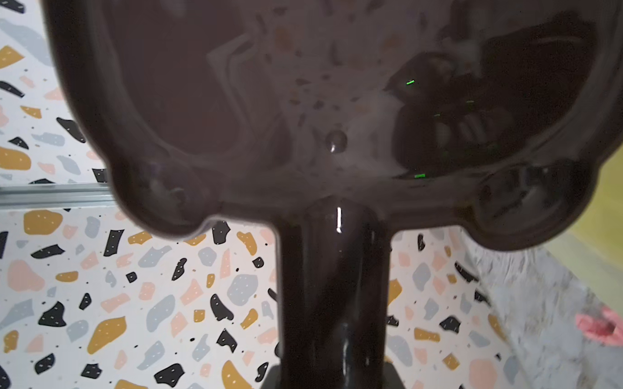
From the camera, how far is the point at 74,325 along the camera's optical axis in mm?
518

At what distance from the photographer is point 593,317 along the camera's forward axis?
14.18 inches

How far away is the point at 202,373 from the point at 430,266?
47.2cm

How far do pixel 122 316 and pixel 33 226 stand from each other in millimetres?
251

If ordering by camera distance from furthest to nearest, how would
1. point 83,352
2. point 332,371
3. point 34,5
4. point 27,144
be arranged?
point 27,144
point 83,352
point 34,5
point 332,371

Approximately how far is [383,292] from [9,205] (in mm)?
788

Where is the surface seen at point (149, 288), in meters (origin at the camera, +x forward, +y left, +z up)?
(0.563, 0.289, -0.160)

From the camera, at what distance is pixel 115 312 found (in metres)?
0.535

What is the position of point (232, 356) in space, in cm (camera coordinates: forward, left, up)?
(51.2, 13.0, -25.6)

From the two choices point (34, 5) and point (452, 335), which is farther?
point (452, 335)

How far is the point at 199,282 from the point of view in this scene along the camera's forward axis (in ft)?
1.893

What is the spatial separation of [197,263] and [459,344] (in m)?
0.517

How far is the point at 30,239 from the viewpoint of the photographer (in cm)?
58.8

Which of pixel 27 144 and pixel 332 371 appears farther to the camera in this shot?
pixel 27 144

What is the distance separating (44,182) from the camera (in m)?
0.611

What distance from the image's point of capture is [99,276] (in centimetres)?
56.6

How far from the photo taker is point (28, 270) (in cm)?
55.9

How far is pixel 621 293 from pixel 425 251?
1.851ft

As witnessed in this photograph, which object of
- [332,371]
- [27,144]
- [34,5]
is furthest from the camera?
[27,144]

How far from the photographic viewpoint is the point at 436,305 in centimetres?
59.0

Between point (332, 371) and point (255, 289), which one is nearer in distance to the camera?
point (332, 371)

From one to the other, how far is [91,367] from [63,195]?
1.027ft

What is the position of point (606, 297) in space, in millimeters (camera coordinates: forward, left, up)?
(121, -125, -41)
